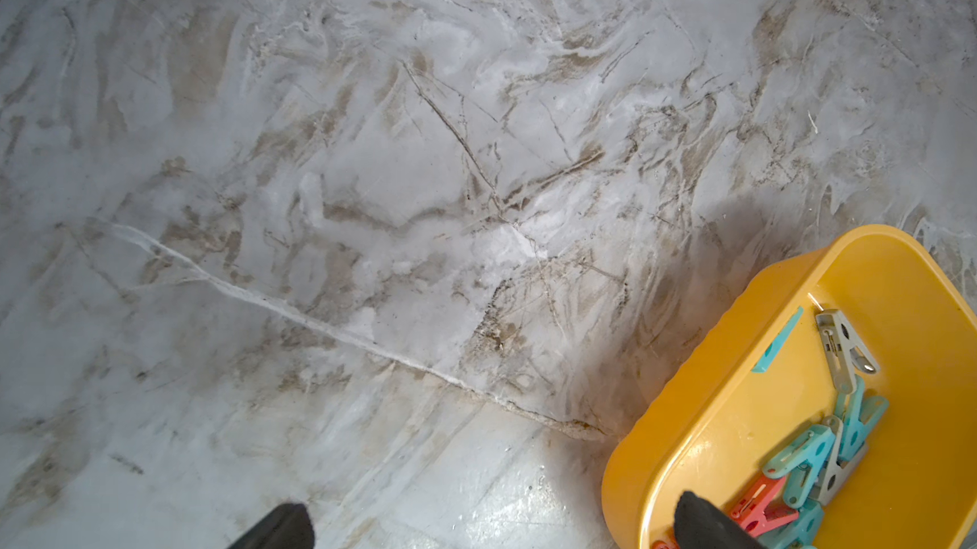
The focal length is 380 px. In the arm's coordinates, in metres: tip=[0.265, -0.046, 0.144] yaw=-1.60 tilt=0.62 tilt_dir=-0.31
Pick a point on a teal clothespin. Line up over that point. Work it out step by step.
Teal clothespin: at (861, 414)
Going straight down, the gripper lands at: (451, 420)
Offset right in the picture ≈ 0.297 m
Offset up in the picture ≈ -0.005 m
Picture right, in the arm's axes = (cos(yaw), sin(yaw)) = (cos(-1.60), sin(-1.60)) = (-0.029, -1.000)
Picture up, in the arm's axes = (-sin(yaw), cos(yaw)) = (1.000, -0.029)
Move = offset right × picture right + offset up × picture up = 0.297 × (-0.029, -1.000) + (-0.005) × (1.000, -0.029) = (-0.014, -0.297) m
Goal = tip + move = (0.265, -0.046) + (-0.014, -0.297) = (0.251, -0.343) m
Distance to move = √((-0.014)² + (-0.297)²) = 0.297 m
Lined up already (within 0.02 m)? 0.297 ≥ 0.02, so no
